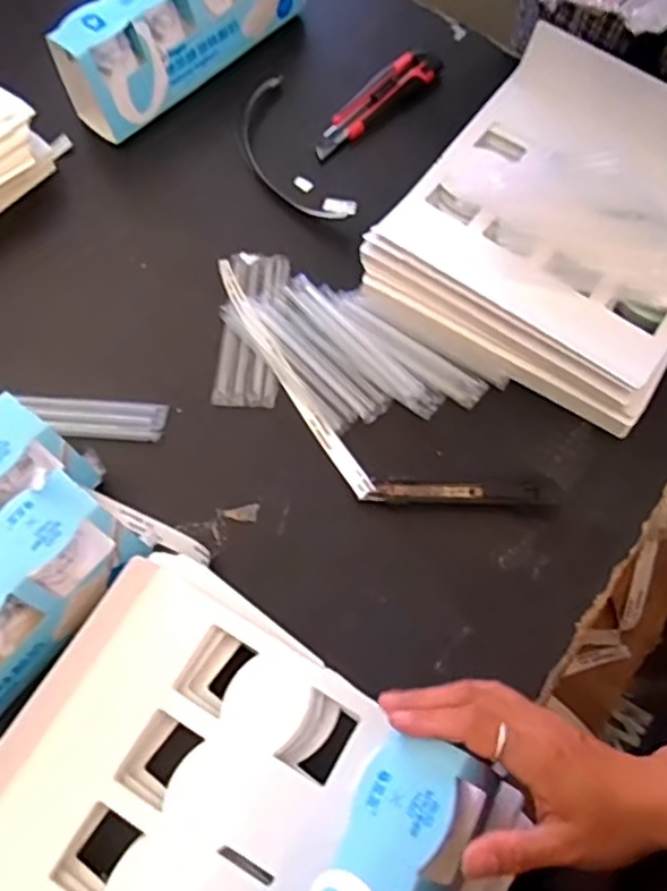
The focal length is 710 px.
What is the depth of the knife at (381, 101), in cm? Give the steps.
Edge pixels: (315, 150), (438, 59)
Actual span parallel to the image plane ≈ 16.1 cm
Apparent span = √((438 - 315)² + (150 - 59)²) = 153 px
Distance = focal length × actual span / apparent span = 710 × 16.1 / 153 = 74.7 cm
